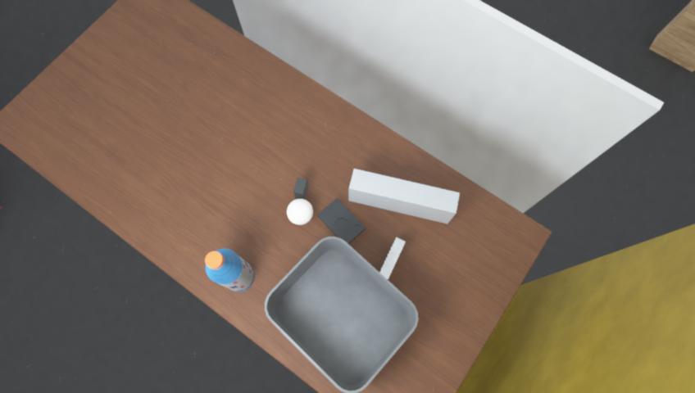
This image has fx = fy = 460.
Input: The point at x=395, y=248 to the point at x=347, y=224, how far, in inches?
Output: 4.9
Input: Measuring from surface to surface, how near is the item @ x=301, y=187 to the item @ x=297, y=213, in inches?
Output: 0.3
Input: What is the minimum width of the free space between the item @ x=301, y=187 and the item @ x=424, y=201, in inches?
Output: 3.8
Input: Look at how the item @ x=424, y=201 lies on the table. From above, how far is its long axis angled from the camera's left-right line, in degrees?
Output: 14
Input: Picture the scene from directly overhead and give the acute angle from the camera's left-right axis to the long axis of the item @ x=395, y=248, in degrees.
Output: 64
